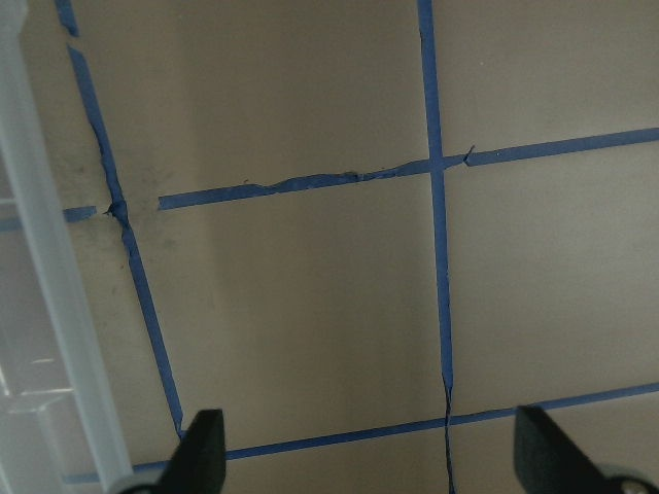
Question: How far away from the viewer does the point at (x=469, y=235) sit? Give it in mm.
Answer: 376

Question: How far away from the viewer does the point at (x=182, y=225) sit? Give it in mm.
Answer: 358

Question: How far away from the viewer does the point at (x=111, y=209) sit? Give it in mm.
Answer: 349

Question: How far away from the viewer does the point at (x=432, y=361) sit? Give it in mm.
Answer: 411

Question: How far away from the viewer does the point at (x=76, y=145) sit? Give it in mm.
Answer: 334

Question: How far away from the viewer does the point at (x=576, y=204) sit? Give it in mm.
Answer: 374

